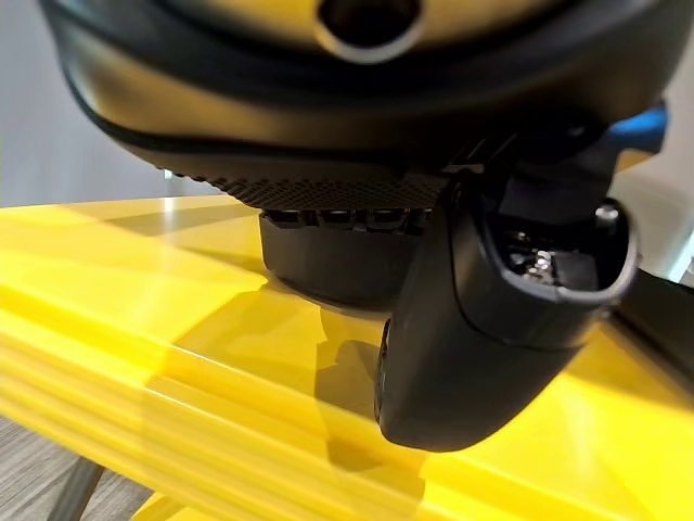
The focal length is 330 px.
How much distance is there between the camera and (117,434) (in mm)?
108

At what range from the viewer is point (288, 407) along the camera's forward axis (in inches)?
4.15

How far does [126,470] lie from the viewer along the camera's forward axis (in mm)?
108

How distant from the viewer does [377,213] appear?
0.101 m

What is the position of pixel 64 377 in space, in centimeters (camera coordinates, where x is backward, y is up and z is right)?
(-11.1, -3.4, -10.0)

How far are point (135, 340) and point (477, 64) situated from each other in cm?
13.1

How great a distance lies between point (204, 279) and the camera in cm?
17.1

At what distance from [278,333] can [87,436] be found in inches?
2.74

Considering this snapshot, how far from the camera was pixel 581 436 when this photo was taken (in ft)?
0.416

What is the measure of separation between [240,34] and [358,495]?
0.105m

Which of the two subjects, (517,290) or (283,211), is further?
(283,211)

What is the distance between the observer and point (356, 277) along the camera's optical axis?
0.544 feet

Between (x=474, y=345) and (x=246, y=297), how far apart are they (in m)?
0.131

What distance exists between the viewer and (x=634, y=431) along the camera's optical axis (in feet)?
0.453

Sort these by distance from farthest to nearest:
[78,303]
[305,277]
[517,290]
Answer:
[305,277], [78,303], [517,290]

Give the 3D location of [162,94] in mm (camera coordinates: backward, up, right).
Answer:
(-48, 26, -29)

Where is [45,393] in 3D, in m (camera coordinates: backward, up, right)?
(-0.113, -0.040, -0.110)

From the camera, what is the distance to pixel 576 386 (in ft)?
0.533

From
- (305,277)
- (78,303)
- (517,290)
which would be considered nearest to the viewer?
(517,290)

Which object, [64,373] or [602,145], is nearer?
[602,145]

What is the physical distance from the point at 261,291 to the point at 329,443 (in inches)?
3.75

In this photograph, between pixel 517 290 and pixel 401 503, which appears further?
pixel 401 503

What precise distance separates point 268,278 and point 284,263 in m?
0.021
